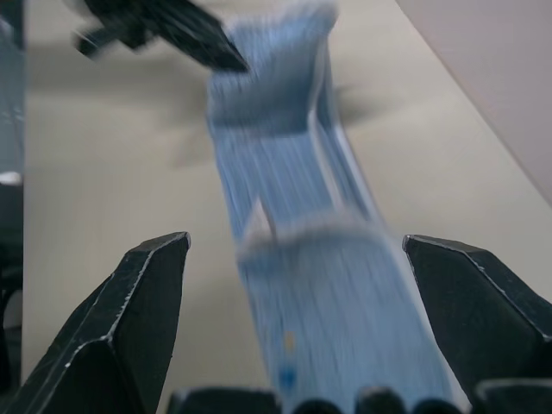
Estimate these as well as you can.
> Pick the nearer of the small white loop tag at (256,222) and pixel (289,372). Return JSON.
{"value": "pixel (289,372)"}
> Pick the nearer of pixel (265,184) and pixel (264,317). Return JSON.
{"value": "pixel (264,317)"}
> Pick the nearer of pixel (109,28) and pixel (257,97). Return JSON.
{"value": "pixel (109,28)"}
